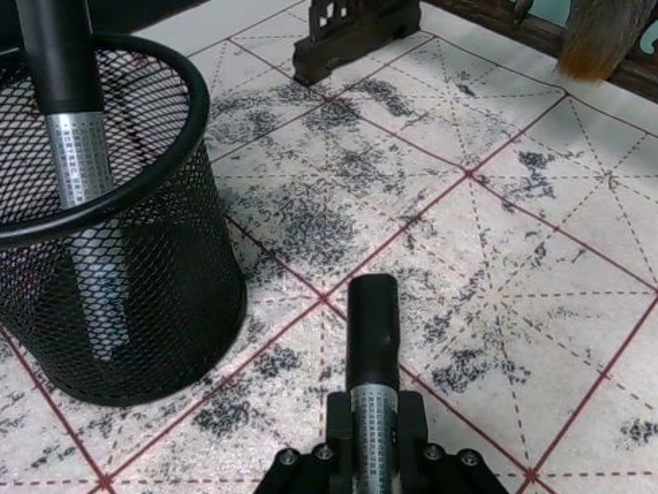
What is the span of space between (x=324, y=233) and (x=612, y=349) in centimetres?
12.8

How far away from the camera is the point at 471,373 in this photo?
196 millimetres

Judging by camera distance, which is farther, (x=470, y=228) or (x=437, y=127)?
(x=437, y=127)

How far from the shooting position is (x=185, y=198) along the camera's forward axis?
0.497 feet

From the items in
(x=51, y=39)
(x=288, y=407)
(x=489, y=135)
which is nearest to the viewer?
(x=51, y=39)

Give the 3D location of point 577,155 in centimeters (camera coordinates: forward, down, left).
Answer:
(26.9, -4.8, -13.0)

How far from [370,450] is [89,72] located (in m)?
0.141

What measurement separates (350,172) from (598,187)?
123 mm

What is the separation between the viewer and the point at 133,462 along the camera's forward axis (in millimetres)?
181

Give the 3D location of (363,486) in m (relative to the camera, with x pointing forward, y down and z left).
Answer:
(0.149, 0.067, -0.010)

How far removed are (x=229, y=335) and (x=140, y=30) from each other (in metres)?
0.257

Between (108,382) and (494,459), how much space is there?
0.436ft

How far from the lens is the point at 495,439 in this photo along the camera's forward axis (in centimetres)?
18.0

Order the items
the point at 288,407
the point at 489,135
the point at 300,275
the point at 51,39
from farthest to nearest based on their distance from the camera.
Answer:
the point at 489,135 → the point at 300,275 → the point at 288,407 → the point at 51,39

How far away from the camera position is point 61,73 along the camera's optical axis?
158mm

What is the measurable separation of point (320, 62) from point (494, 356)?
7.91 inches

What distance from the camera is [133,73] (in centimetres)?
18.0

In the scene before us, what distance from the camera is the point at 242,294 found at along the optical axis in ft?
0.720

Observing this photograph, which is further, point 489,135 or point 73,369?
point 489,135

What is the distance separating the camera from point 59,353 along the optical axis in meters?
0.167

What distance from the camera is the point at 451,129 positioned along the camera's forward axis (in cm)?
28.5

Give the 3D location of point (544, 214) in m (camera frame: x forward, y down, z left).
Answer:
(0.244, -0.015, -0.101)
